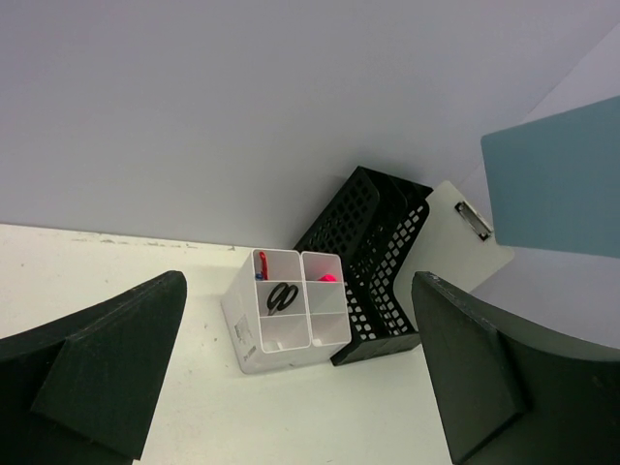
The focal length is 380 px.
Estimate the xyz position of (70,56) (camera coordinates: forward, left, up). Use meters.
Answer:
(0.412, 0.267, 0.199)

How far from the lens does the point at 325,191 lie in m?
0.755

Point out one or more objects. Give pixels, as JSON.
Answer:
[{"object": "blue clipboard", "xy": [554, 182]}]

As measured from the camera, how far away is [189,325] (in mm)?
594

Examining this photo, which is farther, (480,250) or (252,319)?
(480,250)

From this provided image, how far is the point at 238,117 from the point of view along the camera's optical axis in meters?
0.549

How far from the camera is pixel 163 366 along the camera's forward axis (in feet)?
0.423

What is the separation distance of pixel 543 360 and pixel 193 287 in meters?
0.637

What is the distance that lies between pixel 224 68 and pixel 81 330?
47.0 cm

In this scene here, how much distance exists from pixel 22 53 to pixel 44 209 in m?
0.232

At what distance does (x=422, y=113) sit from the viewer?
687 mm

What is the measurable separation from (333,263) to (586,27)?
0.628 meters

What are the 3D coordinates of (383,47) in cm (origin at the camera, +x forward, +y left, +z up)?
(54.7, -10.2, 27.5)

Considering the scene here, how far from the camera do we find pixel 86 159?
20.11 inches

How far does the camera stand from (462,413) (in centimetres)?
10.1

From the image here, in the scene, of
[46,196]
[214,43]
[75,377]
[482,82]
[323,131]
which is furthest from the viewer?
[482,82]

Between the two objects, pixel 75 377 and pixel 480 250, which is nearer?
pixel 75 377

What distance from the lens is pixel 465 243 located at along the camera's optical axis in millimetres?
790
